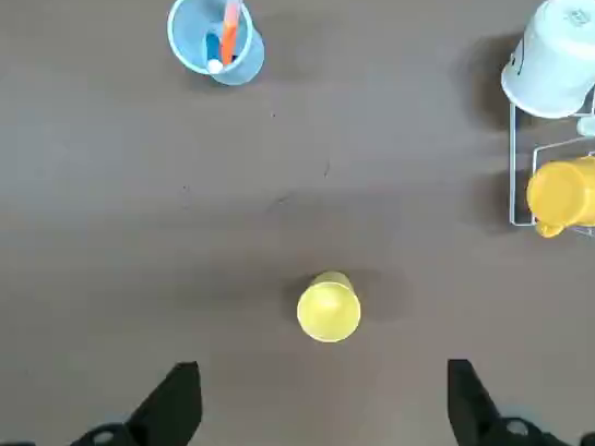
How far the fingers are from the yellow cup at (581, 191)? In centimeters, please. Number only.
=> 34.5
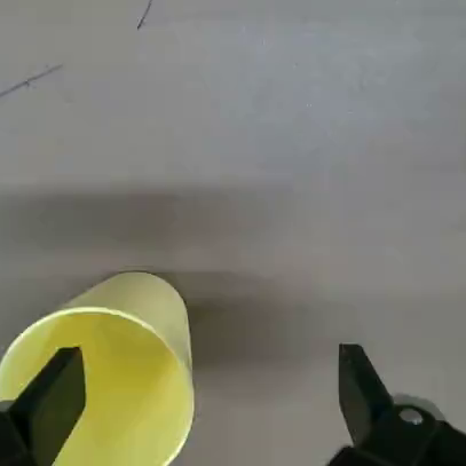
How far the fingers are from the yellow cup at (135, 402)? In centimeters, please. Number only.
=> 8.0
